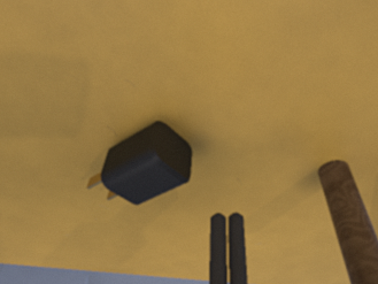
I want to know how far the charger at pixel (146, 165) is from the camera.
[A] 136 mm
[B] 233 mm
A
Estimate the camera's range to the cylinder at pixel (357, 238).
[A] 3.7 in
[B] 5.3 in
B
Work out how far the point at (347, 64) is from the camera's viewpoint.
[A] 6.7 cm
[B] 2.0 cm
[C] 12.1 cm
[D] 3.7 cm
C
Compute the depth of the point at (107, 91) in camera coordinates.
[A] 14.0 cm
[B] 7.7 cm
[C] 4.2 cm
A
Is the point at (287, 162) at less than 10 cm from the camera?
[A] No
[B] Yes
A
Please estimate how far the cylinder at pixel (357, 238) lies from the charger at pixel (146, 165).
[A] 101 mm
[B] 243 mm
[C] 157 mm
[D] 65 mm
A
